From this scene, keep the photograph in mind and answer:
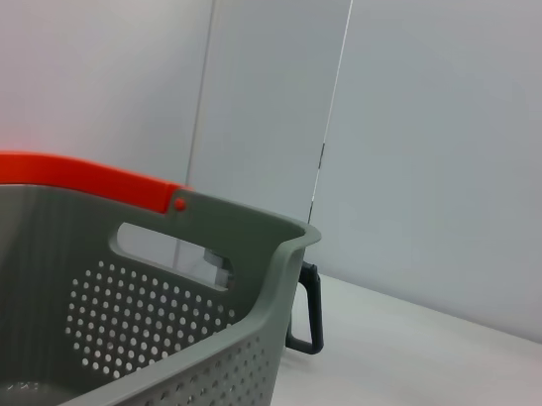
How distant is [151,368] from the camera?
0.760 ft

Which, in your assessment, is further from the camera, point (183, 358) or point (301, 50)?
point (301, 50)

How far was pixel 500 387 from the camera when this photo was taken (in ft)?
2.163

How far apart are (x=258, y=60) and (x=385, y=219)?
0.355 metres

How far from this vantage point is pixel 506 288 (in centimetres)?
86.7

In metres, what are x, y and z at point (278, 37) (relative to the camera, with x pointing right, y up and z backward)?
(0.010, 0.205, -0.748)

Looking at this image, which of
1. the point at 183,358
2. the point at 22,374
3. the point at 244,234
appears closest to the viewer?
the point at 183,358

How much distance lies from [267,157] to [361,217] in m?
0.232

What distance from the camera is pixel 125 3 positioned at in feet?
1.662

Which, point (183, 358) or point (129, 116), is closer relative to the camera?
point (183, 358)

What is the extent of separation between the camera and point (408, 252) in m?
0.928

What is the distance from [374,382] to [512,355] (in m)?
0.253

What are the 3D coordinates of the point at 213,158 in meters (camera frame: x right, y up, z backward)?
(-0.064, 0.050, -0.676)

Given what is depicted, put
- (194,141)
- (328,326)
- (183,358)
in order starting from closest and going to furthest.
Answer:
(183,358) < (194,141) < (328,326)

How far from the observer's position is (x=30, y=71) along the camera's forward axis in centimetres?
44.8

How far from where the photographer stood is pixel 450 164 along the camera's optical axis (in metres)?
0.889

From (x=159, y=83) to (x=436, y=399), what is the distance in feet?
1.342

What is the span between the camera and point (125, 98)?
53.1cm

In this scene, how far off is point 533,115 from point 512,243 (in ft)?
0.588

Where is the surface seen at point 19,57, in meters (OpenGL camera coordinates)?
(-0.181, 0.104, -0.438)

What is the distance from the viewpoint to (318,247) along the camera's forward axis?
100.0 cm

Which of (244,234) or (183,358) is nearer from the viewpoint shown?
(183,358)

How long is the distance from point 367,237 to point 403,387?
0.368 metres
